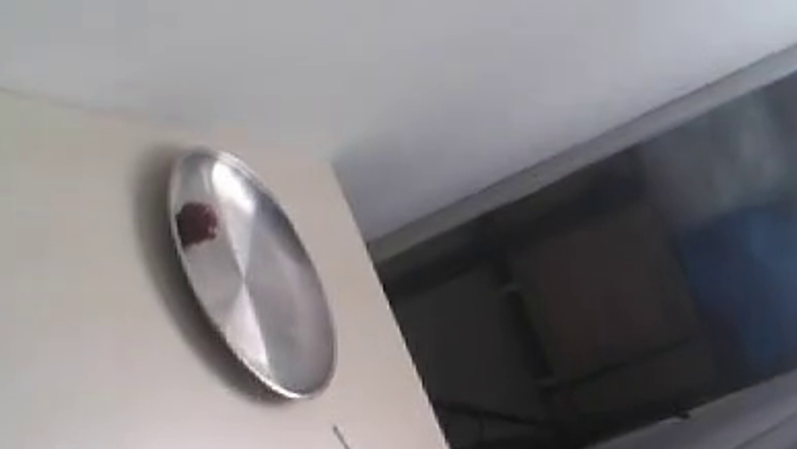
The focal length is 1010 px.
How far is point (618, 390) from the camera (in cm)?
346.0
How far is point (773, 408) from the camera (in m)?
2.30
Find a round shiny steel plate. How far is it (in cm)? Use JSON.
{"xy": [258, 301], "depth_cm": 76.1}
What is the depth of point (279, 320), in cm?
78.2
